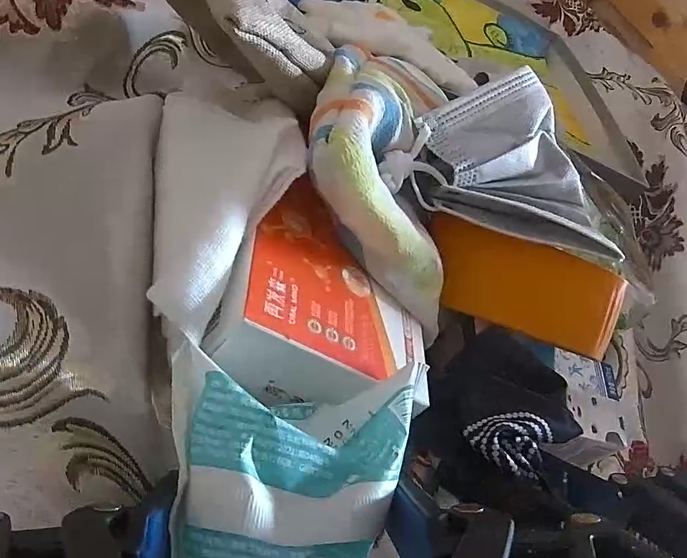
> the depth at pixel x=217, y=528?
about 10.9 centimeters
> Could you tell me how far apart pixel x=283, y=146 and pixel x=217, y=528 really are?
about 12.2 centimeters
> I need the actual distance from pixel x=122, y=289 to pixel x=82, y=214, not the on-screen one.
about 3.2 centimeters
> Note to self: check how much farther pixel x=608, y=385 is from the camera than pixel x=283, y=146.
about 10.0 centimeters
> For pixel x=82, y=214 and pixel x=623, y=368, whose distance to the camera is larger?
pixel x=623, y=368
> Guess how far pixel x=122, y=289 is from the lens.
about 16.6 centimeters
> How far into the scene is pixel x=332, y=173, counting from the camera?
about 16.4 centimeters
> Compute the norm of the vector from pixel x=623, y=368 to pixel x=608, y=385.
about 4.8 centimeters
